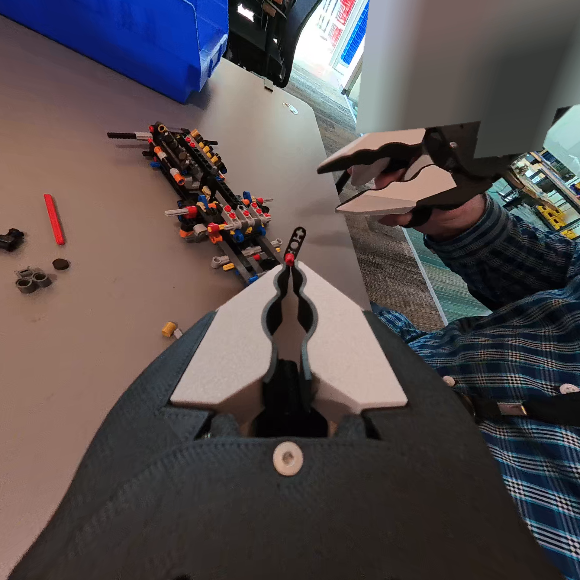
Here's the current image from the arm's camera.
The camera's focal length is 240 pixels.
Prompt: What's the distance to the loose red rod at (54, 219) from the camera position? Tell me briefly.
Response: Looks like 17.9cm.

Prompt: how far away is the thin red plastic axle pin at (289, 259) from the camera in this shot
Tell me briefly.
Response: Its depth is about 14.0cm.

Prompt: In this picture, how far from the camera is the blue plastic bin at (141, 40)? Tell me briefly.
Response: 28.0cm or so.

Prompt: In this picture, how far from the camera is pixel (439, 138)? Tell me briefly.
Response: Approximately 21.2cm.

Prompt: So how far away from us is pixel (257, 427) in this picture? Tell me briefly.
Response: Estimated at 17.2cm.

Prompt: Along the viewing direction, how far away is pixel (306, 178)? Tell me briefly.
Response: Approximately 38.4cm.

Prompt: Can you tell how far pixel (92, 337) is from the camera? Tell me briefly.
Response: It's 15.7cm away.

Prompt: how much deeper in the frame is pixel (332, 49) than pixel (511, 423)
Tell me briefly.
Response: 396.9cm behind.

